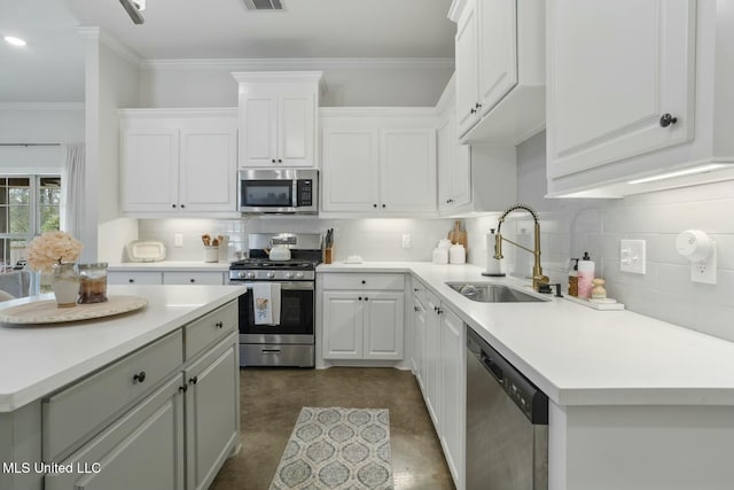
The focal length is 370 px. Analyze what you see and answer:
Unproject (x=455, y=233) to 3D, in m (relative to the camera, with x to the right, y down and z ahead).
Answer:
(0.85, -0.11, 3.54)

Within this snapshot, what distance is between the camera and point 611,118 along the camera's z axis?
3.12 ft

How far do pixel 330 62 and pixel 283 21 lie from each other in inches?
29.0

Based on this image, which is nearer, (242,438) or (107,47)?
(242,438)

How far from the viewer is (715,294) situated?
3.46ft

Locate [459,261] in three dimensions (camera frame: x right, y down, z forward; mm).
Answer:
(841, 146, 3363)

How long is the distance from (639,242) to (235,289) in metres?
1.78

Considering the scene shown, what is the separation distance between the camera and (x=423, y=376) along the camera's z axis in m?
2.48

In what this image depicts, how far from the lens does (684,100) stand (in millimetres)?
734

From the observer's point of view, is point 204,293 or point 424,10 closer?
point 204,293

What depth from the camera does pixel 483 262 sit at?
3088mm

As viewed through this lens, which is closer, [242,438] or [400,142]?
[242,438]

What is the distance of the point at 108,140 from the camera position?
337cm

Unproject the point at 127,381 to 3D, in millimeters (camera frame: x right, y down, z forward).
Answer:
(-683, 390, 1055)

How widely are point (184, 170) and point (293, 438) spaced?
2.64m

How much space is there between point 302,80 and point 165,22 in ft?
3.97

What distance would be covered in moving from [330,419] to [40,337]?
1.69 meters

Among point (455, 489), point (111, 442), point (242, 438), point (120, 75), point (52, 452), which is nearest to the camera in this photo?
point (52, 452)

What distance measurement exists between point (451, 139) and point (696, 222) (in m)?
1.98

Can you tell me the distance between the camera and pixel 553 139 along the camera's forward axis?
1.25 metres

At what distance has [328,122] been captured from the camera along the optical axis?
342 cm

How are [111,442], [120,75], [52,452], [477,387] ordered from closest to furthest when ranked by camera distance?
[52,452] → [111,442] → [477,387] → [120,75]

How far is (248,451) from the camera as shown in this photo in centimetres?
199
